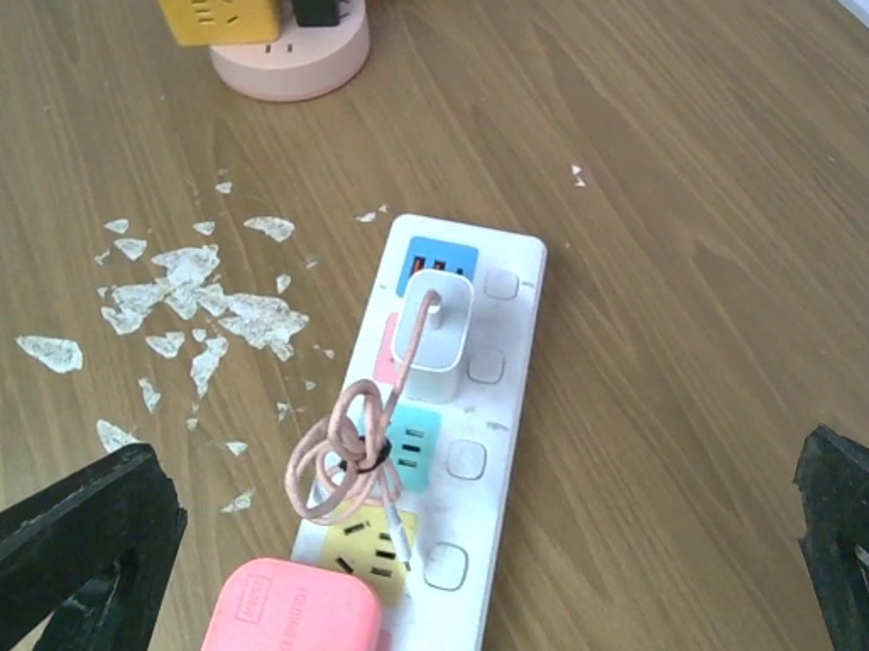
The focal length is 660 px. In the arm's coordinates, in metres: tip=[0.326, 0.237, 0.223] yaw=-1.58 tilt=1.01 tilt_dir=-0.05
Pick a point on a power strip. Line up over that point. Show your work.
Power strip: at (453, 450)
Where the gripper would land: (456, 587)
Gap right in the image ≈ -0.001 m
Gap up in the image ≈ 0.052 m
Image right, in the arm's axes = (cos(yaw), sin(yaw)) = (cos(-1.58), sin(-1.58)) = (-0.009, -1.000)
Image up, in the arm's axes = (-sin(yaw), cos(yaw)) = (1.000, -0.009)
Move = gap right · image right + gap up · image up = -0.001 · (-0.009, -1.000) + 0.052 · (1.000, -0.009) = (0.052, 0.001) m
Goal = tip + move = (0.326, 0.237) + (0.052, 0.001) = (0.378, 0.238) m
Length of the move = √(0.052² + 0.001²) = 0.052 m
Lined up to begin with (within 0.02 m)? 0.052 ≥ 0.02, so no
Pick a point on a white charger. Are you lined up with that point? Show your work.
White charger: at (435, 376)
Where the gripper would land: (456, 587)
Gap right in the image ≈ -0.010 m
Gap up in the image ≈ 0.071 m
Image right, in the arm's axes = (cos(yaw), sin(yaw)) = (cos(-1.58), sin(-1.58)) = (-0.009, -1.000)
Image up, in the arm's axes = (-sin(yaw), cos(yaw)) = (1.000, -0.009)
Move = gap right · image right + gap up · image up = -0.010 · (-0.009, -1.000) + 0.071 · (1.000, -0.009) = (0.071, 0.009) m
Goal = tip + move = (0.326, 0.237) + (0.071, 0.009) = (0.397, 0.246) m
Length of the move = √(0.071² + 0.009²) = 0.072 m
Lined up (within 0.02 m)? 0.072 ≥ 0.02, so no
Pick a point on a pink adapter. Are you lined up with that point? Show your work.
Pink adapter: at (284, 607)
Where the gripper would land: (456, 587)
Gap right in the image ≈ -0.059 m
Gap up in the image ≈ -0.008 m
Image right, in the arm's axes = (cos(yaw), sin(yaw)) = (cos(-1.58), sin(-1.58)) = (-0.009, -1.000)
Image up, in the arm's axes = (-sin(yaw), cos(yaw)) = (1.000, -0.009)
Move = gap right · image right + gap up · image up = -0.059 · (-0.009, -1.000) + (-0.008) · (1.000, -0.009) = (-0.007, 0.059) m
Goal = tip + move = (0.326, 0.237) + (-0.007, 0.059) = (0.319, 0.296) m
Length of the move = √((-0.007)² + 0.059²) = 0.059 m
Lined up (within 0.02 m)? 0.059 ≥ 0.02, so no
